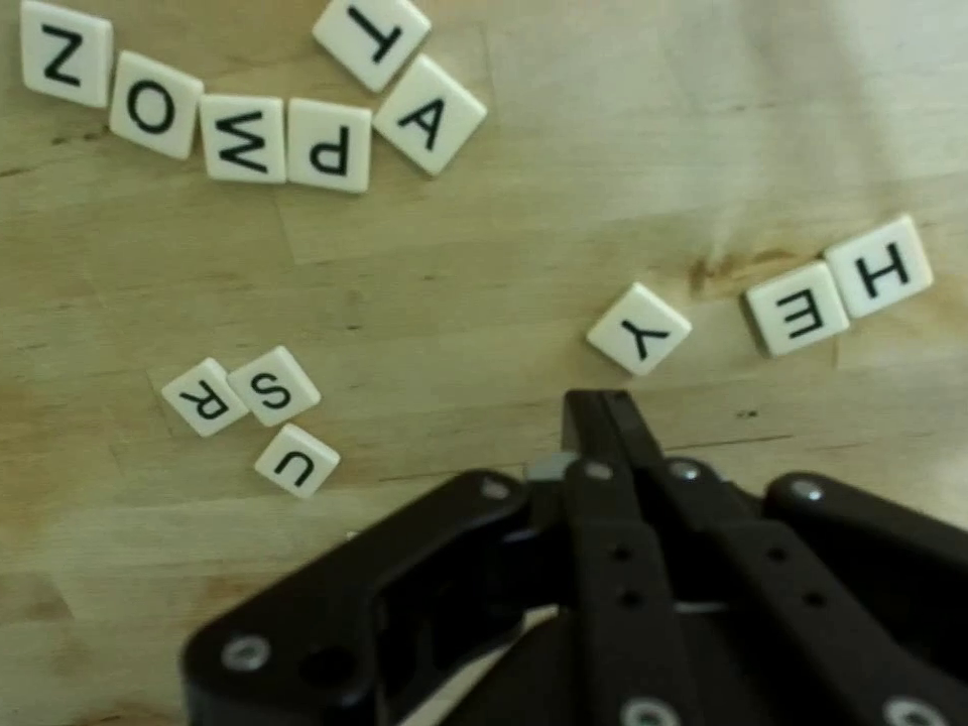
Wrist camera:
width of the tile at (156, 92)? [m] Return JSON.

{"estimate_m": 0.019}

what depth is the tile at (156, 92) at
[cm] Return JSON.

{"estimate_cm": 16.5}

